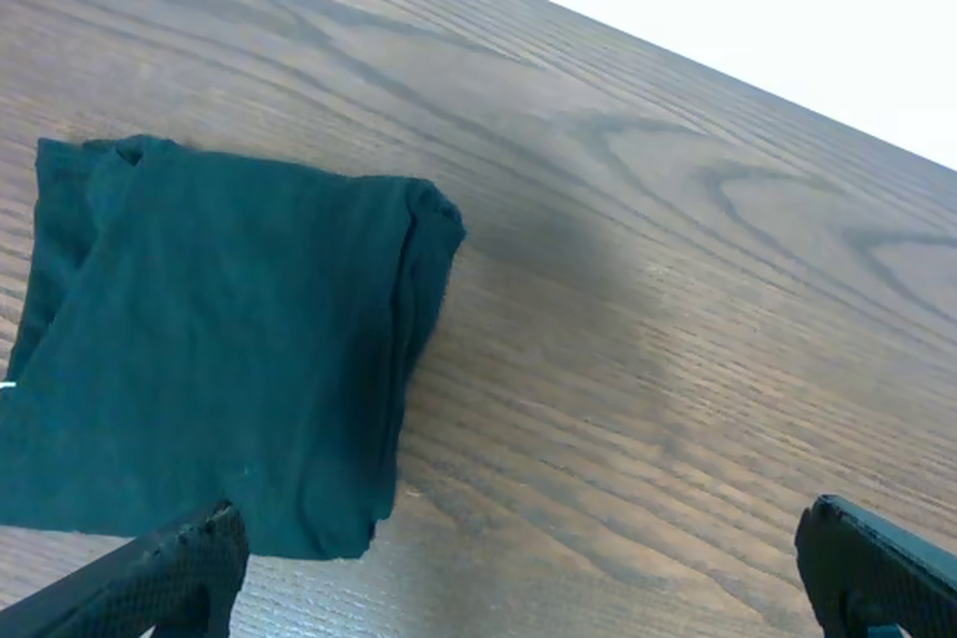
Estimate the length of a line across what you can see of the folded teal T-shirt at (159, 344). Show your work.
True size ~ 17.0 cm
Edges: (20, 322), (406, 384)
Size in the image = sqrt((406 - 20)**2 + (384 - 322)**2) = 391 px
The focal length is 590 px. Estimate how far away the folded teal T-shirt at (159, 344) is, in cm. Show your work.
Distance from the camera = focal length * true size / size in the image = 590 * 17.0 / 391 = 25.7 cm
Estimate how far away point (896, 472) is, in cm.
33.9
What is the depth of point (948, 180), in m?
0.437
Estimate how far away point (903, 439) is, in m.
0.348
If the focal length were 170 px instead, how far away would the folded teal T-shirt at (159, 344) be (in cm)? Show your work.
Distance from the camera = focal length * true size / size in the image = 170 * 17.0 / 391 = 7.4 cm
